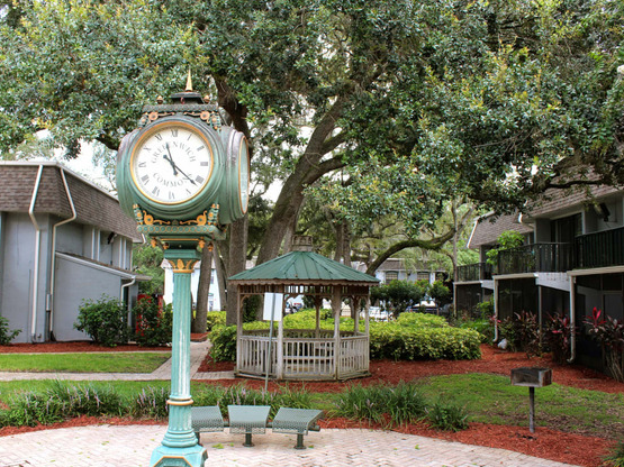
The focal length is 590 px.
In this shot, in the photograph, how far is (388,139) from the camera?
14510 millimetres

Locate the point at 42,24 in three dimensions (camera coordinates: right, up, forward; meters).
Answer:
(-5.85, 4.54, 12.67)

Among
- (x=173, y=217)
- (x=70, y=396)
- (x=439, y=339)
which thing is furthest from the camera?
(x=439, y=339)

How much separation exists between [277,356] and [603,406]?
7.36 m

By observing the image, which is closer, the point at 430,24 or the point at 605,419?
the point at 605,419

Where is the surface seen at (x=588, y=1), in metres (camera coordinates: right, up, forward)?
(5.98, 5.02, 12.98)

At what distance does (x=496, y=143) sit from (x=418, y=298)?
29.8 metres

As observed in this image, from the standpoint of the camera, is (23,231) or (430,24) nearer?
(430,24)

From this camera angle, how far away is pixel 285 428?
26.9 feet

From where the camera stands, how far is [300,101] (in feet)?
56.5

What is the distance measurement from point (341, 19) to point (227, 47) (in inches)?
115

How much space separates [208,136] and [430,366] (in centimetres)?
1338

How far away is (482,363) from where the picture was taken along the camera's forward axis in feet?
59.4

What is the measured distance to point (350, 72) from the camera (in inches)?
650

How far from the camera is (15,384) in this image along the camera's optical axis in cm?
1282

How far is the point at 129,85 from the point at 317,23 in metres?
4.39

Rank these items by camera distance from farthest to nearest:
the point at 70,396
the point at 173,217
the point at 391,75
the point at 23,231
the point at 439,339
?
1. the point at 23,231
2. the point at 439,339
3. the point at 391,75
4. the point at 70,396
5. the point at 173,217

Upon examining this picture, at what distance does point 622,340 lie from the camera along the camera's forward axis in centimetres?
1465

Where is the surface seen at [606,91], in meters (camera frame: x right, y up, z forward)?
(5.35, 2.59, 10.92)

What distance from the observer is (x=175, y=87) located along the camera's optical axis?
13.1 m

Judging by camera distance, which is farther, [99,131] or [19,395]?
[99,131]

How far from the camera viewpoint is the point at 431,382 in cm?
1429

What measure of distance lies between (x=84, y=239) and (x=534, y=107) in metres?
20.5
